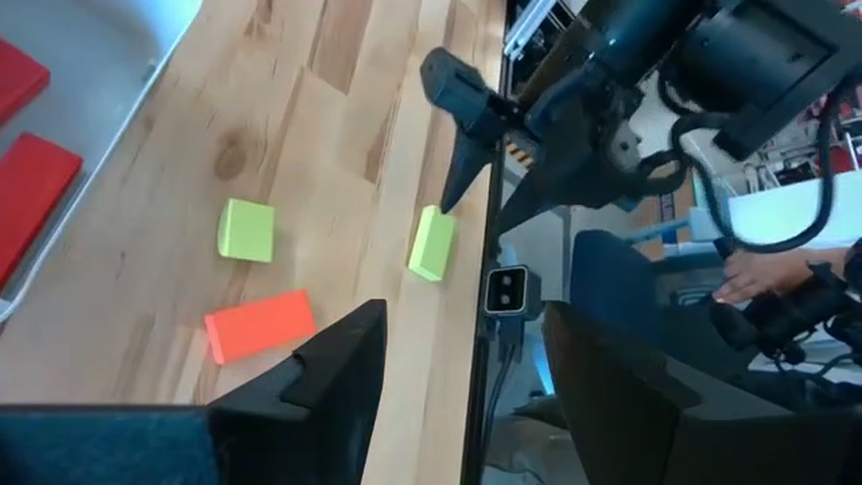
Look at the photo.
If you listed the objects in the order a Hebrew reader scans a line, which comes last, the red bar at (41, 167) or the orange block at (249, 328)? The red bar
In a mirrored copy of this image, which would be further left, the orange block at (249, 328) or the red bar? The orange block
